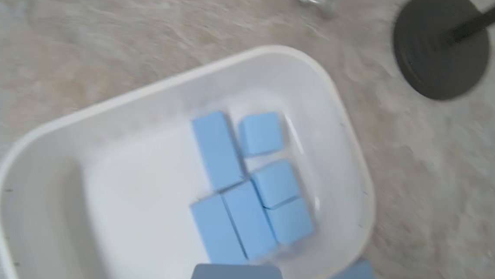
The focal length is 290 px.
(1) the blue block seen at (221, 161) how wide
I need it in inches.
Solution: 1 inch.
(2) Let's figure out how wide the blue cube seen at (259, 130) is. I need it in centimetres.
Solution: 4 centimetres.
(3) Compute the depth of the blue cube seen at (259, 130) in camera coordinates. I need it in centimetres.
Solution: 25 centimetres.
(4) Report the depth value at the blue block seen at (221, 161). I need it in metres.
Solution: 0.25 metres.
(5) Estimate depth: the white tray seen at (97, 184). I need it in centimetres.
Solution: 25 centimetres.
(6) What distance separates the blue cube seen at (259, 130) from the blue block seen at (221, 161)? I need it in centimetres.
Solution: 4 centimetres.
